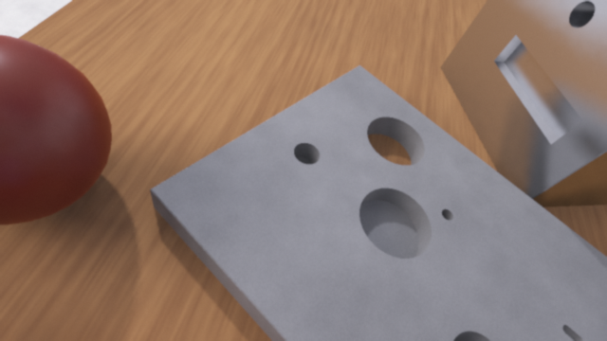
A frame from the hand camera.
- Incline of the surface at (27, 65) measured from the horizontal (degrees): 25°
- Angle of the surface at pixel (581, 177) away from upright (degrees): 0°
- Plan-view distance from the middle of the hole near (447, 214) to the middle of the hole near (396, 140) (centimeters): 5.0 centimetres
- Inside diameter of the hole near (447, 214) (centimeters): 0.6 centimetres
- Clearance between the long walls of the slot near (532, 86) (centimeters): 2.0 centimetres
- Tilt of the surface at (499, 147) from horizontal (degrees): 90°
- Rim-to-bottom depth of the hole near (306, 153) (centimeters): 1.2 centimetres
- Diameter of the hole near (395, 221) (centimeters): 3.7 centimetres
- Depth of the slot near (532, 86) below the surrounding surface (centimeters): 0.8 centimetres
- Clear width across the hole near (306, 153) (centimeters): 1.4 centimetres
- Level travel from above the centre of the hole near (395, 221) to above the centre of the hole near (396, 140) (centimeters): 5.3 centimetres
